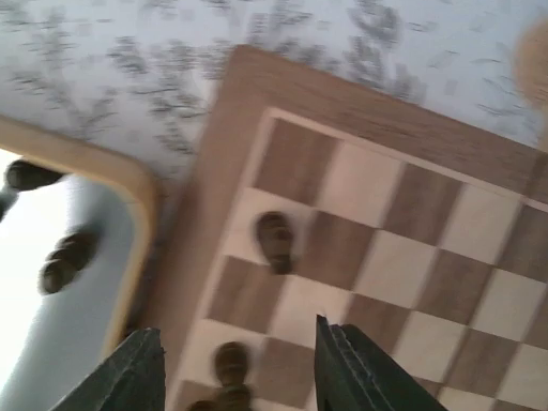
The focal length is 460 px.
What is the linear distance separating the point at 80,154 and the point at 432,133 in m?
0.145

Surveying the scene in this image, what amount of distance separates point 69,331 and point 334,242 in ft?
0.433

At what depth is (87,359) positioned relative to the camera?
8.58 inches

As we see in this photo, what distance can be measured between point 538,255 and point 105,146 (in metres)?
0.204

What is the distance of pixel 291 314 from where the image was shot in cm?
20.7

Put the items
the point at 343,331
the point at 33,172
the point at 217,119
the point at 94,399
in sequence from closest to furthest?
1. the point at 94,399
2. the point at 343,331
3. the point at 33,172
4. the point at 217,119

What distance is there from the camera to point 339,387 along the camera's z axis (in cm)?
8.0

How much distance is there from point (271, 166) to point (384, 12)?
0.090 meters

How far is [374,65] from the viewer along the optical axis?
213mm

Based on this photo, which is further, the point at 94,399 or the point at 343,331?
the point at 343,331

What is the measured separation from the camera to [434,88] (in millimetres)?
220

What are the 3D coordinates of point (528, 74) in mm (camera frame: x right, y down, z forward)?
(121, -63, 226)

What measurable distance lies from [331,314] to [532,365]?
0.105 m

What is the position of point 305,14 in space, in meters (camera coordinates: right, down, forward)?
(0.014, -0.085, 0.203)

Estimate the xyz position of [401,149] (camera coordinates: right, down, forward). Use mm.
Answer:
(54, -24, 198)

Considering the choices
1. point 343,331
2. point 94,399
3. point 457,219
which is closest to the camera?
point 94,399

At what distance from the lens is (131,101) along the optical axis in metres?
0.200

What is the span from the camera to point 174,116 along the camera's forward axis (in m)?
0.204

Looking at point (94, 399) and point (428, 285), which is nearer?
point (94, 399)

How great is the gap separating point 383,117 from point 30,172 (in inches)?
5.55

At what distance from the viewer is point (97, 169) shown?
158mm

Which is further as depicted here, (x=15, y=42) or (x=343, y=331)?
(x=15, y=42)

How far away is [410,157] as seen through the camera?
0.654 feet
